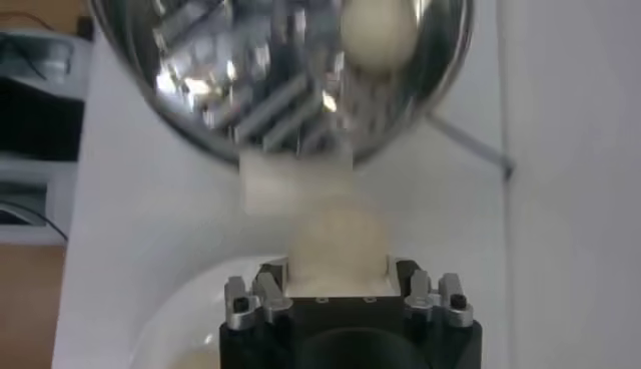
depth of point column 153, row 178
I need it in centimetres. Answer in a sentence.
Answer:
Relative to the camera, point column 153, row 178 sits at a depth of 41.3 cm.
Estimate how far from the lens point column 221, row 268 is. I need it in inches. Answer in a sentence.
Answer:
Along the camera's viewing axis, point column 221, row 268 is 15.6 in out.
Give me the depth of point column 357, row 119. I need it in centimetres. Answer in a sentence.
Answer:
Point column 357, row 119 is at a depth of 32.1 cm.
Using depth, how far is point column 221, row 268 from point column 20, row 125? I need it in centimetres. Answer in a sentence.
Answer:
The straight-line distance between point column 221, row 268 and point column 20, row 125 is 72.0 cm.
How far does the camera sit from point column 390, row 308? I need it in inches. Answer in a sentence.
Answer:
Point column 390, row 308 sits 6.0 in from the camera.
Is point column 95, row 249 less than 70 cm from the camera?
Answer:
yes
